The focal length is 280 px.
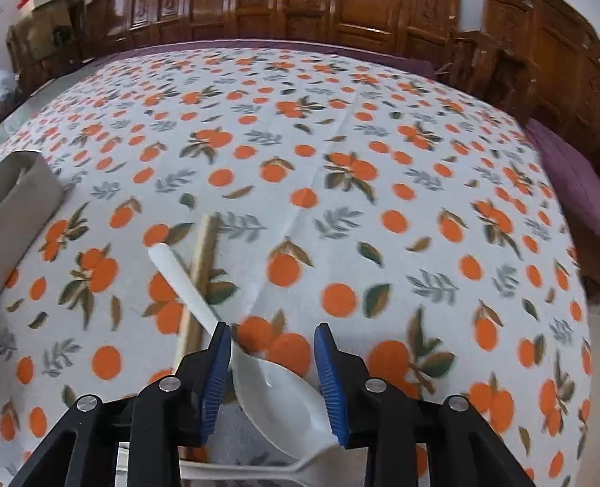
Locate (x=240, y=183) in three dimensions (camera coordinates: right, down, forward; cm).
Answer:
(-4.6, -4.7, 21.3)

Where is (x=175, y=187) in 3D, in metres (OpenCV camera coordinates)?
(-0.100, -0.047, 0.210)

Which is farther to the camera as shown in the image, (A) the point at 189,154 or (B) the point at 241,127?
(B) the point at 241,127

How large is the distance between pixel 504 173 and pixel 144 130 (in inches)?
16.45

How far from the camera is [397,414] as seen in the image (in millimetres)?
63

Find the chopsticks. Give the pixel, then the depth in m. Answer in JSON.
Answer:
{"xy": [202, 274], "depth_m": 0.161}

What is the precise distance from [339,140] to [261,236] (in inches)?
5.35

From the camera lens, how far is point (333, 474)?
0.328ft

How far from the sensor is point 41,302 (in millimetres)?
140

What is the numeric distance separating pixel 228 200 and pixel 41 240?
7.19 inches

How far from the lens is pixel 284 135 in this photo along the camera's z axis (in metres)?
0.258

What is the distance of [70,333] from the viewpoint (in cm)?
13.0

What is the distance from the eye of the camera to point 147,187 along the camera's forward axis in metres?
0.211

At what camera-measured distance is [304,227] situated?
7.46 inches

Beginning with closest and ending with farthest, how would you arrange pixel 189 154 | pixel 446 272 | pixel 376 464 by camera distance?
pixel 376 464
pixel 446 272
pixel 189 154

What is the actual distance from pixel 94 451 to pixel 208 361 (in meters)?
0.051

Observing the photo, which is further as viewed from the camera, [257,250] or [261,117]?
[261,117]

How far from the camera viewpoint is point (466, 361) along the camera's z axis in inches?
5.40
